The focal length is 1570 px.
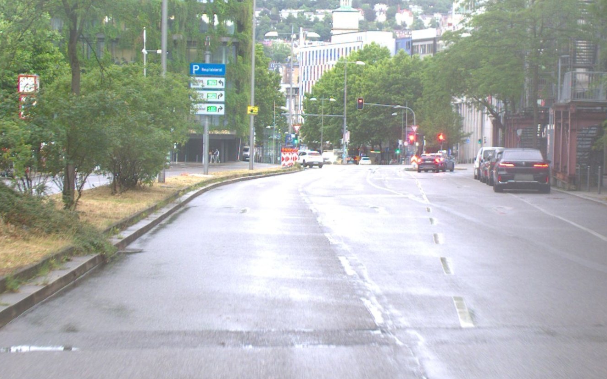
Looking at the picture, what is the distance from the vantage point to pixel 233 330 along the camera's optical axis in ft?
45.5

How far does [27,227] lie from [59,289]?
198 inches

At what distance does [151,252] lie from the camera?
2456cm

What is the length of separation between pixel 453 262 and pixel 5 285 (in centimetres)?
866

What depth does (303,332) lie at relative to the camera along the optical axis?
13.9 meters

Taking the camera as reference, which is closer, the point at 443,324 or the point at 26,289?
the point at 443,324

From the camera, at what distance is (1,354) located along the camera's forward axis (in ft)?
39.9

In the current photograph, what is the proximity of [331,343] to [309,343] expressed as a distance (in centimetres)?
18

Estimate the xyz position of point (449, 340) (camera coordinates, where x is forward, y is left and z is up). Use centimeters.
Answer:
(1316, -122, -126)

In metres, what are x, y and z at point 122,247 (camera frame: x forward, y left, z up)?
(22.70, 2.62, -0.83)

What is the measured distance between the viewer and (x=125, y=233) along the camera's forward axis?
2576 cm

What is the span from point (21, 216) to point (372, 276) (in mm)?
5193

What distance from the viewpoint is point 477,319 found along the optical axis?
14.8 metres

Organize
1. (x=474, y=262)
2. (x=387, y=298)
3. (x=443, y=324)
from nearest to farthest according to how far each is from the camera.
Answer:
(x=443, y=324) < (x=387, y=298) < (x=474, y=262)

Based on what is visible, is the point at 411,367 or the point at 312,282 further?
the point at 312,282

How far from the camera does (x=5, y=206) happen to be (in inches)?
847

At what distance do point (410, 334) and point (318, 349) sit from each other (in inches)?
57.3

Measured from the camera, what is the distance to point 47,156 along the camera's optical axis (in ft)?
88.4

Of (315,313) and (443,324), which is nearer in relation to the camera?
(443,324)

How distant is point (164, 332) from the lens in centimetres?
1388

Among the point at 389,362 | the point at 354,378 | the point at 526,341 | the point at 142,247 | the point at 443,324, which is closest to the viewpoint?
the point at 354,378

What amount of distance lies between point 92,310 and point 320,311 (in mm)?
2248

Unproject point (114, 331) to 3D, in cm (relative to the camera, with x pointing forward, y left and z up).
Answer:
(1379, 165, -124)
